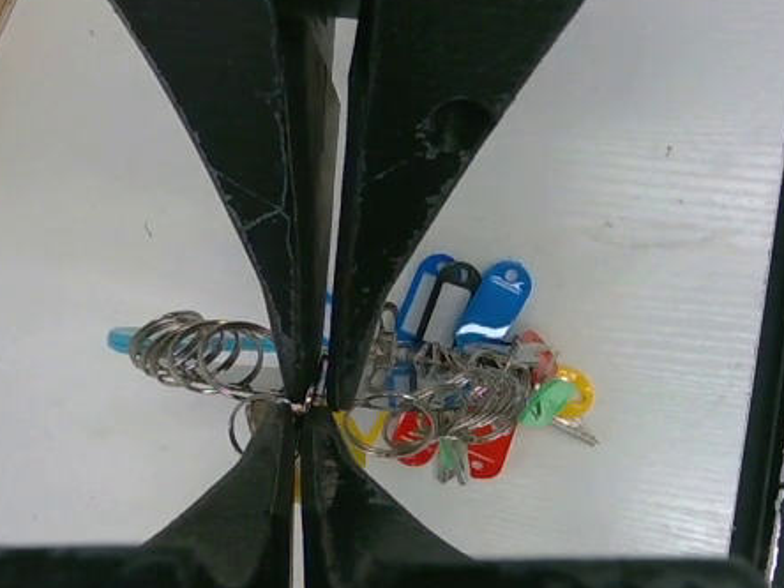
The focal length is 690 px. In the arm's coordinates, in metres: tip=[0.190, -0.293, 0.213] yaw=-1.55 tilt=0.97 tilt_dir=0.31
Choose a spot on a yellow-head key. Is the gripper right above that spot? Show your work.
Yellow-head key: at (578, 382)
Going straight down, the gripper lands at: (459, 376)
Error right in the picture ≈ 0.053 m
Error up in the picture ≈ -0.002 m
Picture right, in the arm's axes = (cos(yaw), sin(yaw)) = (cos(-1.55), sin(-1.55)) = (0.021, -1.000)
Picture up, in the arm's axes = (-sin(yaw), cos(yaw)) = (1.000, 0.021)
Move = error right × picture right + error up × picture up = 0.053 × (0.021, -1.000) + (-0.002) × (1.000, 0.021) = (-0.001, -0.053) m
Target = tip + move = (0.190, -0.293) + (-0.001, -0.053) = (0.189, -0.346) m
Distance to move = √((-0.001)² + (-0.053)²) = 0.053 m
Lined up (within 0.02 m)? 0.053 ≥ 0.02, so no
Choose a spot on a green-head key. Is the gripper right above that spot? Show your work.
Green-head key: at (544, 403)
Going straight down, the gripper lands at: (459, 376)
Error right in the picture ≈ 0.040 m
Error up in the picture ≈ -0.011 m
Picture right, in the arm's axes = (cos(yaw), sin(yaw)) = (cos(-1.55), sin(-1.55)) = (0.021, -1.000)
Picture up, in the arm's axes = (-sin(yaw), cos(yaw)) = (1.000, 0.021)
Move = error right × picture right + error up × picture up = 0.040 × (0.021, -1.000) + (-0.011) × (1.000, 0.021) = (-0.010, -0.040) m
Target = tip + move = (0.190, -0.293) + (-0.010, -0.040) = (0.180, -0.333) m
Distance to move = √((-0.010)² + (-0.040)²) = 0.041 m
Lined up (within 0.02 m)? 0.041 ≥ 0.02, so no
